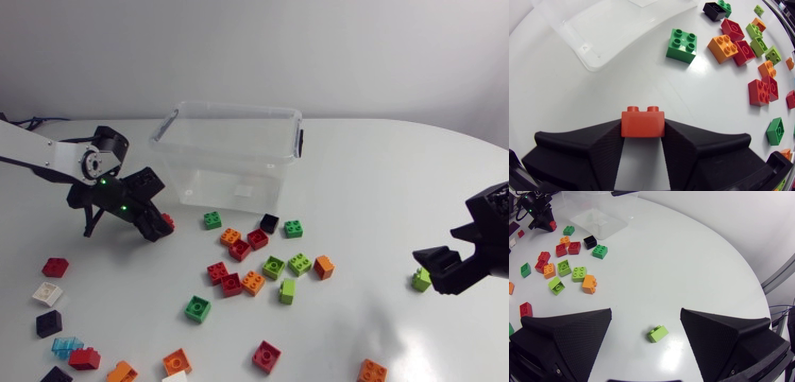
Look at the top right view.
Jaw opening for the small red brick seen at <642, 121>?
About 1.9 cm, judging by the image.
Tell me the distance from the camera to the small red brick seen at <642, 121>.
The camera is 8.5 cm from the small red brick seen at <642, 121>.
